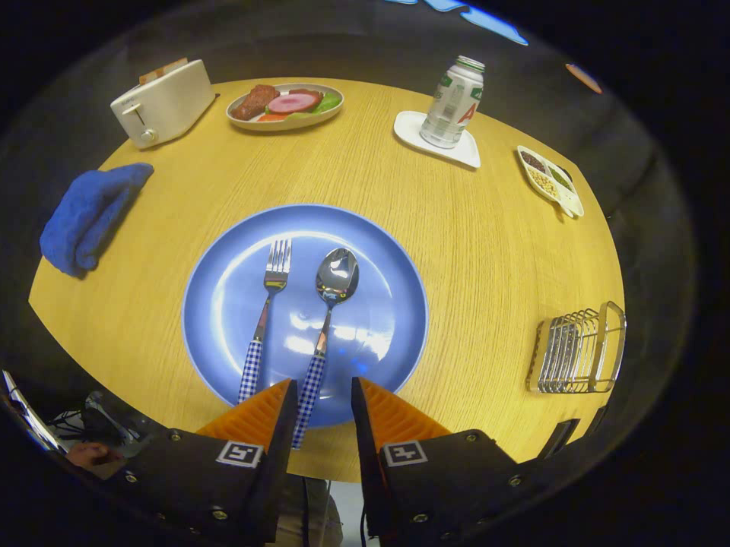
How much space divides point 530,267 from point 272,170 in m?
0.347

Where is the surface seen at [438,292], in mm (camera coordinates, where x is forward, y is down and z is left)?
(235, 20, -72)

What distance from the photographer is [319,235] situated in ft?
0.748

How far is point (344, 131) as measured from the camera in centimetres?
31.8

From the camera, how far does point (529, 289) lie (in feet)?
0.834

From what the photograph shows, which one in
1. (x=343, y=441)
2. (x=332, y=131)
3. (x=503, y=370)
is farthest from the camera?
(x=332, y=131)

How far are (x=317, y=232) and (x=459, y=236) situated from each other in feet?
0.508

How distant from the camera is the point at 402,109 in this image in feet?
1.223

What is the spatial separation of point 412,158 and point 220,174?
25.6 centimetres

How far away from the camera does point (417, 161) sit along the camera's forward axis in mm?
306

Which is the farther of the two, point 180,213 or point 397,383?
point 180,213

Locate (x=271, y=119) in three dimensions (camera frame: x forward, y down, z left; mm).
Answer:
(283, -265, 126)

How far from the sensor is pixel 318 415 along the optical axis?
0.514 ft

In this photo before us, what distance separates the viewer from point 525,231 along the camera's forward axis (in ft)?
0.944

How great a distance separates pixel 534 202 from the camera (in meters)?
0.317

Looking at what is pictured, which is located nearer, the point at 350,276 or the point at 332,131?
the point at 350,276

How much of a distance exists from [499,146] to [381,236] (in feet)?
1.260
